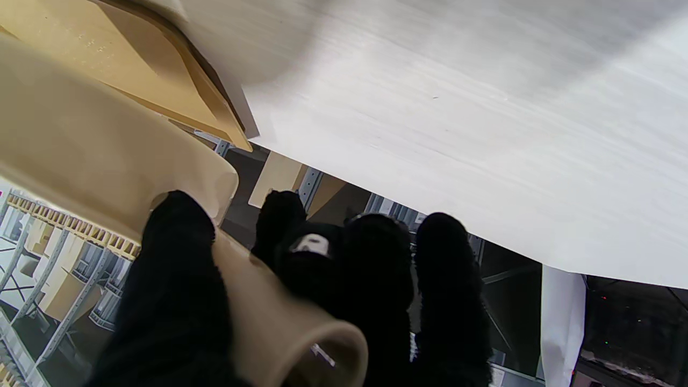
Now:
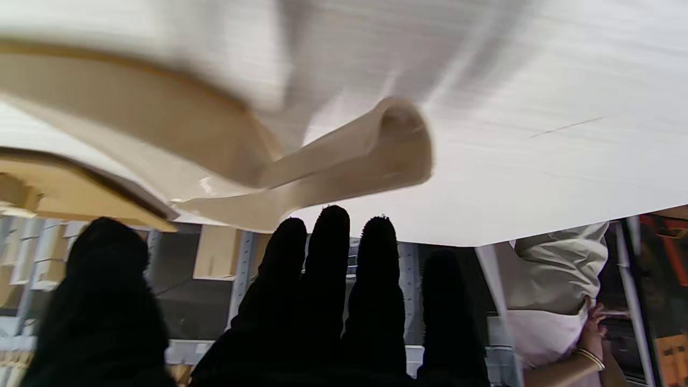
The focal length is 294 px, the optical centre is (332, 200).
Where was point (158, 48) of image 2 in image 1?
out of view
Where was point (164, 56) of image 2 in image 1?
out of view
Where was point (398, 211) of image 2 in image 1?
[533, 197]
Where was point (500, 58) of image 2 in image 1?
out of view
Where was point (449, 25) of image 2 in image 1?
out of view
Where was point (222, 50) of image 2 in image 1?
out of view
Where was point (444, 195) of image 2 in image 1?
[635, 197]
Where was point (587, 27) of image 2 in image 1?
out of view
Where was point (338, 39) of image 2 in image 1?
out of view
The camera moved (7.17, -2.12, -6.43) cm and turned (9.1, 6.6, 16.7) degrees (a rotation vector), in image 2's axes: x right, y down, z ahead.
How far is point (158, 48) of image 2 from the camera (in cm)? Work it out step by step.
Match in image 1: out of view, so can't triangulate
Depth: about 13.5 cm
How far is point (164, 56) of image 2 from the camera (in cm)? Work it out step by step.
Match in image 1: out of view, so can't triangulate
Depth: about 14.0 cm
